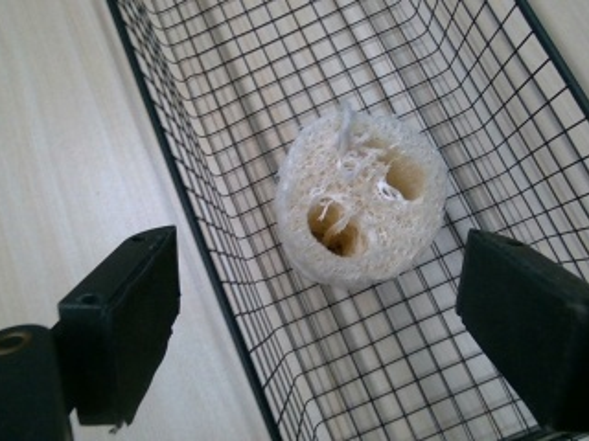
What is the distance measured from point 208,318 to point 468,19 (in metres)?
0.225

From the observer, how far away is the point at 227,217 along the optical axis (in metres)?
0.227

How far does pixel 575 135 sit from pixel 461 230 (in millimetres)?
79

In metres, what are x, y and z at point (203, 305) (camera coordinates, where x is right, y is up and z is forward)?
(-0.051, -0.048, 0.220)

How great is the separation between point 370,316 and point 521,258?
13.7cm

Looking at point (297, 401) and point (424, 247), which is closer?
point (424, 247)

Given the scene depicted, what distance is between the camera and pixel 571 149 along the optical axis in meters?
0.215

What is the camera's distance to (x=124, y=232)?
231mm

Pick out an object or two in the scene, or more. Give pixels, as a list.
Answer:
- black wire basket [194, 221]

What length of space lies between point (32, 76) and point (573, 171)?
0.326 meters

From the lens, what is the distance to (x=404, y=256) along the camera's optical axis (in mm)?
143

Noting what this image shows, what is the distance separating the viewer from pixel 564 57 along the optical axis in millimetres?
223

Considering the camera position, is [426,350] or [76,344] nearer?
[76,344]

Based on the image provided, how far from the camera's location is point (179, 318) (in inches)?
8.69

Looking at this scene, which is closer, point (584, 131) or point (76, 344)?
point (76, 344)

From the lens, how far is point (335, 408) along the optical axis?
0.679 feet

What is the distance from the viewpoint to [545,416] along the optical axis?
0.072 metres

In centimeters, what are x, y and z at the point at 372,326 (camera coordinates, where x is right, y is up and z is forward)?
(4.1, -5.5, 21.1)
